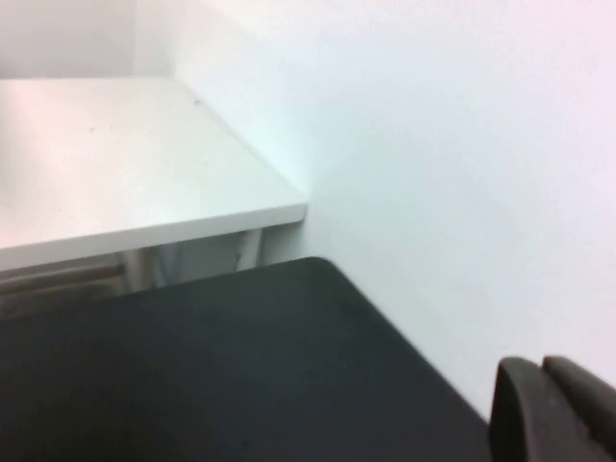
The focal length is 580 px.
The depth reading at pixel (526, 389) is ninety-seven millimetres.
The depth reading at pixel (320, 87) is seven hundred forty-one millimetres.
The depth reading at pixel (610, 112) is four hundred fifty-one millimetres.
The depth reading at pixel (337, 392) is six hundred forty-one millimetres.
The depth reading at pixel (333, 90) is seven hundred twenty-two millimetres.
